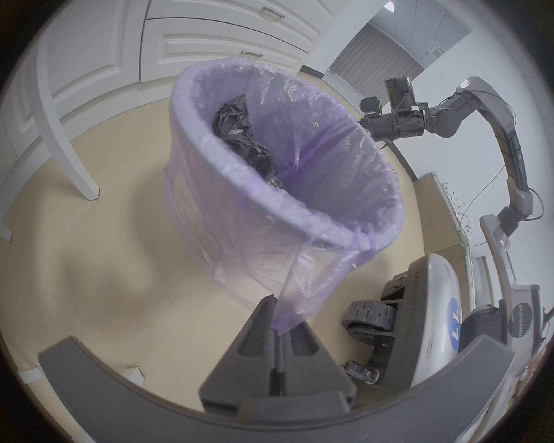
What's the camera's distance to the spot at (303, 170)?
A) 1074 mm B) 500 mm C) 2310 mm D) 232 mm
D)
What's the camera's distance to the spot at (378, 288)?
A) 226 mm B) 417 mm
B)
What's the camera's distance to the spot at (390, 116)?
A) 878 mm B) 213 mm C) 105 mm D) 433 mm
B)
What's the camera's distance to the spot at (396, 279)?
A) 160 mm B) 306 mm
B)
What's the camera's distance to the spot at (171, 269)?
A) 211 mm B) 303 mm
A)
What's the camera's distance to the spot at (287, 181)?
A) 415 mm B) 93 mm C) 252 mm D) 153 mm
C)
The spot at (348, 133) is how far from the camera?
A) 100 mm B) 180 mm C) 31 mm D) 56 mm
B)
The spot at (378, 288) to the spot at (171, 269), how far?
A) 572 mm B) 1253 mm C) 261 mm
A)
